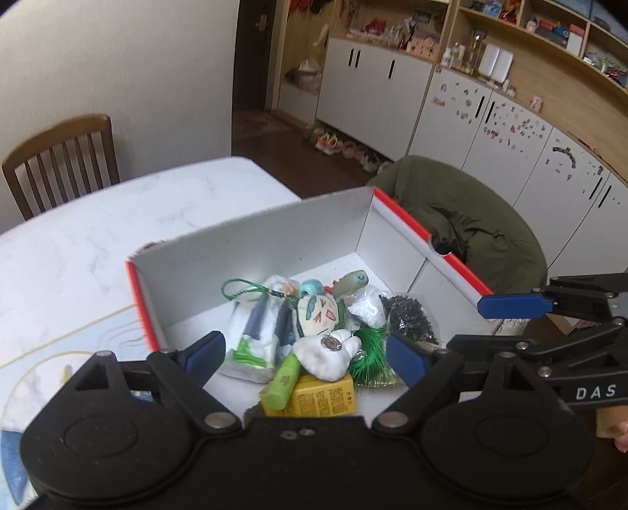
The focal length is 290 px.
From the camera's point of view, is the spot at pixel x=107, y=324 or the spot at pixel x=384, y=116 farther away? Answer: spot at pixel x=384, y=116
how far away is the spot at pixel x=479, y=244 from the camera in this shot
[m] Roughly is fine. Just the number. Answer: 0.57
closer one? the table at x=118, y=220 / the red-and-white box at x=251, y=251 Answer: red-and-white box
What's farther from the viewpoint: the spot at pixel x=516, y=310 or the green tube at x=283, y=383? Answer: green tube at x=283, y=383
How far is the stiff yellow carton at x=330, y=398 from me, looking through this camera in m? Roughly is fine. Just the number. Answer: 0.22
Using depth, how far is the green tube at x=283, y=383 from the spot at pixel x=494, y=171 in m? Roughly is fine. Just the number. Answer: 1.74
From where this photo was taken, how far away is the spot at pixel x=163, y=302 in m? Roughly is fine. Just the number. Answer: 0.26
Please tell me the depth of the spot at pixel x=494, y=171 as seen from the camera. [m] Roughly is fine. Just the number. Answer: 1.39
